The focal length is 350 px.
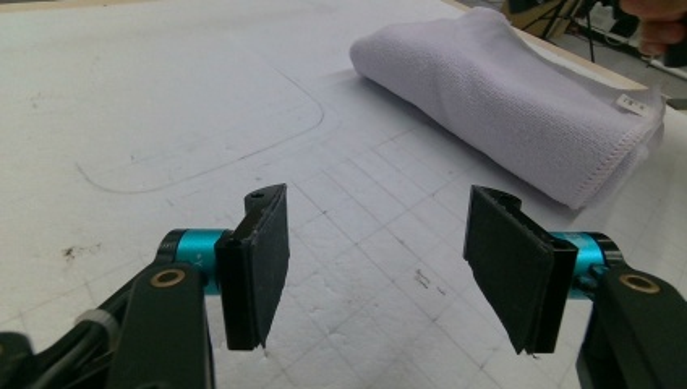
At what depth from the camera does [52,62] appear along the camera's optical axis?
0.749 feet

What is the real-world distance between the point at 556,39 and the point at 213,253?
10.262ft

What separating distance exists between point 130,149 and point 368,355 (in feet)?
0.52

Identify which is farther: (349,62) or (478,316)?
(349,62)

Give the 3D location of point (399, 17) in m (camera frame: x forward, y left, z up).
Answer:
(0.409, -0.065, 0.207)

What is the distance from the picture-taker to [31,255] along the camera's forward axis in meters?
0.14

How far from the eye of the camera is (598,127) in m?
0.18

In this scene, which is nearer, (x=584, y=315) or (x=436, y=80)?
(x=584, y=315)

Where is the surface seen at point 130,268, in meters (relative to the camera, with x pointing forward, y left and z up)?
(0.139, 0.085, -0.029)

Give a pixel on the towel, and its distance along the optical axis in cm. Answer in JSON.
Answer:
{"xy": [503, 106], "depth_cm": 20.5}

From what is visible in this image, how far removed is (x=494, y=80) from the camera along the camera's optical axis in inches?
8.34

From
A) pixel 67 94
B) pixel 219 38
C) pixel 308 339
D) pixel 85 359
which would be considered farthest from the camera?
pixel 219 38

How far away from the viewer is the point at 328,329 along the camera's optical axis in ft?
0.45

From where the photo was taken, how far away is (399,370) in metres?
0.13

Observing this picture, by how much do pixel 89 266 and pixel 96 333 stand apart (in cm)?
9.5

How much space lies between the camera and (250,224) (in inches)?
3.06

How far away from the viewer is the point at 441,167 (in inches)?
8.70

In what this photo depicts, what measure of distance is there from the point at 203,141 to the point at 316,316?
4.74 inches
